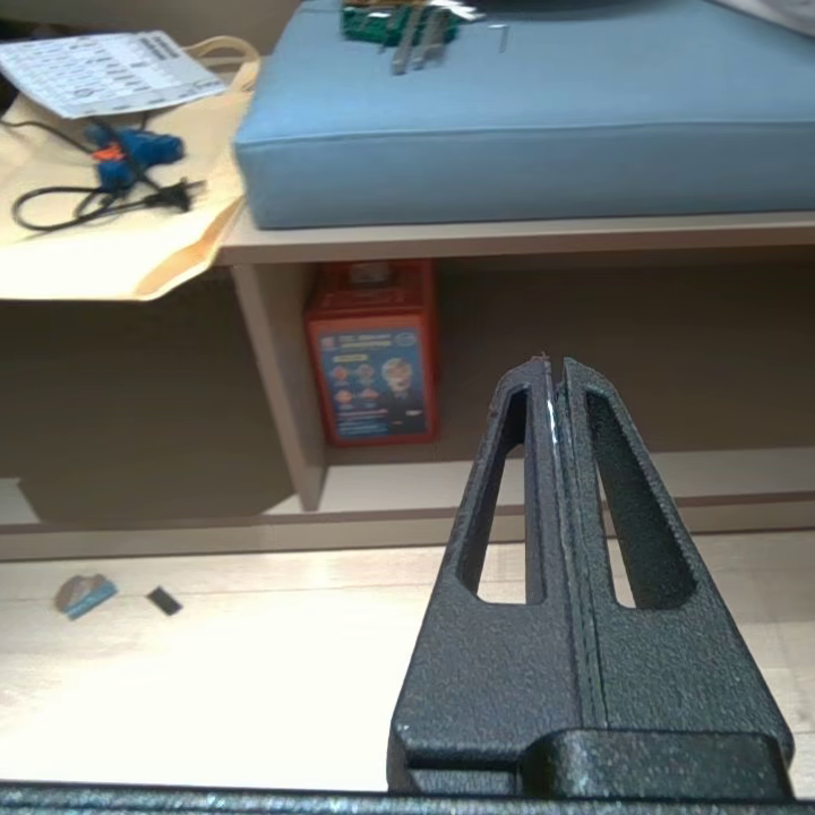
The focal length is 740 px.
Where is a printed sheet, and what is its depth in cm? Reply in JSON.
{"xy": [102, 69], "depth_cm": 82.2}
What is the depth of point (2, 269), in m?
0.58
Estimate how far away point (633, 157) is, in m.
0.61
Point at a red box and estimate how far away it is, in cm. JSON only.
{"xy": [371, 351], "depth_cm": 83.5}
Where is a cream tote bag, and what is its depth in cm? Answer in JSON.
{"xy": [24, 242], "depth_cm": 61.2}
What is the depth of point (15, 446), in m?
0.94
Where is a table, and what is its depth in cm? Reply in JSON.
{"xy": [668, 225], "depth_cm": 63.8}
